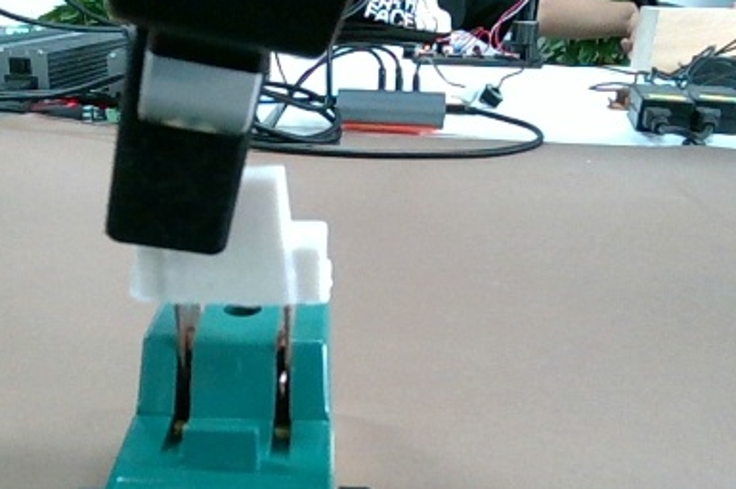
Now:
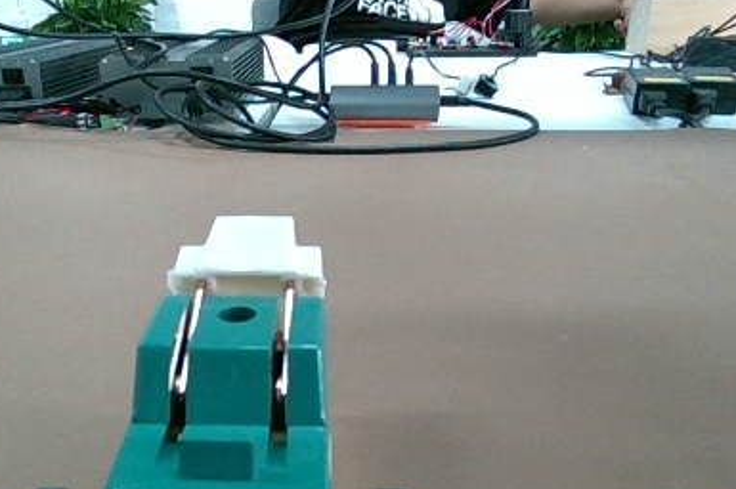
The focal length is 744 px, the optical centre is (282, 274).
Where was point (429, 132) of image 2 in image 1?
[434, 139]
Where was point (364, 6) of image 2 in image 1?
[371, 13]
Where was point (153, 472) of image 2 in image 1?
[158, 463]
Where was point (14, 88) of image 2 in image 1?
[21, 78]
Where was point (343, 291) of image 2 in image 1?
[347, 291]
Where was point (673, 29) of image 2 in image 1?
[679, 47]
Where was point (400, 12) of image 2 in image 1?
[407, 20]
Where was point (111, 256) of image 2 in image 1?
[115, 249]
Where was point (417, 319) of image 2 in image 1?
[418, 323]
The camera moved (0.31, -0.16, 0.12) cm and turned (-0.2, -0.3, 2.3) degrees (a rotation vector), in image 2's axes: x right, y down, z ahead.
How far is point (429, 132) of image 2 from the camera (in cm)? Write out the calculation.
In image 1: (434, 139)
Lens distortion: small
Without the rotation = (434, 139) rotated by (0.2, 0.3, -2.3) degrees = (433, 130)
Disparity in x = 433 - 429 = 4 px, too small to triangulate
Estimated depth ≈ 58.2 cm
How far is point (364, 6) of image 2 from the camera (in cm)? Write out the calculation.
In image 1: (371, 13)
Lens distortion: small
Without the rotation = (371, 13) rotated by (0.2, 0.3, -2.3) degrees = (364, 6)
Disparity in x = 364 - 364 = 0 px, too small to triangulate
Estimated depth ≈ 159.7 cm
